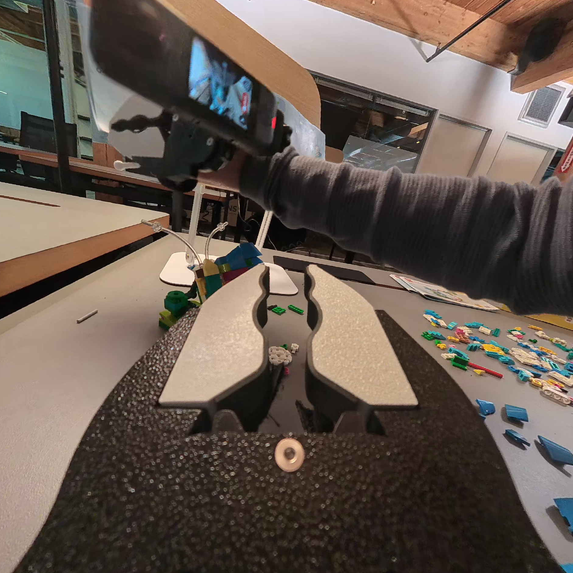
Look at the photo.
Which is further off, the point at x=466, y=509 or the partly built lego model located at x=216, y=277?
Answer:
the partly built lego model located at x=216, y=277
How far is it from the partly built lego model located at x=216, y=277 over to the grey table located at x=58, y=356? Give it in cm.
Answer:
13.8 centimetres
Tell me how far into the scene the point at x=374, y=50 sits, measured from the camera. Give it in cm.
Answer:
318.0 centimetres
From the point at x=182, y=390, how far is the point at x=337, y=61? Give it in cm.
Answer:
437.5 centimetres
